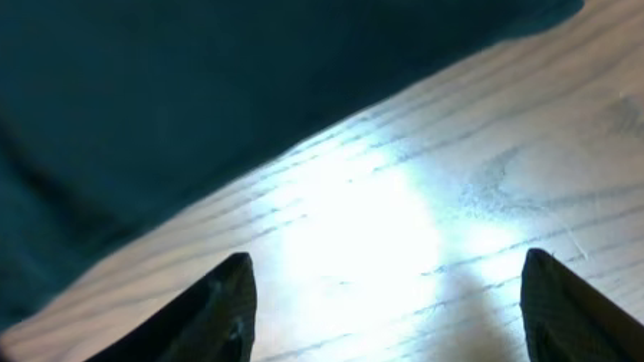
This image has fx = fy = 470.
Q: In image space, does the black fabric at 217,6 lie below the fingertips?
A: No.
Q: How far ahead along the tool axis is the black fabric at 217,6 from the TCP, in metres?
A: Roughly 0.135 metres.
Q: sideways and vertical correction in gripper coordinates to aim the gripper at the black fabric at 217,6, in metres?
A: 0.075 metres left / 0.031 metres up.
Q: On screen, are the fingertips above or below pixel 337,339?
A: Above.
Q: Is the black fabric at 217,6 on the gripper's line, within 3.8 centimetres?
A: No
